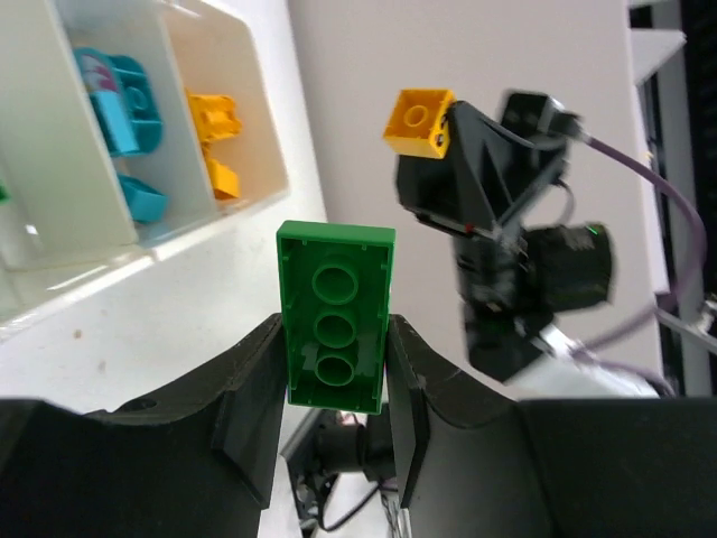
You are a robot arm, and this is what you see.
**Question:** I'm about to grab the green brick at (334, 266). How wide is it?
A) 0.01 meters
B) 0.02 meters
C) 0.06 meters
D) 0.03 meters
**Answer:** D)

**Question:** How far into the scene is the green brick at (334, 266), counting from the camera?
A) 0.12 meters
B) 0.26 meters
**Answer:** A)

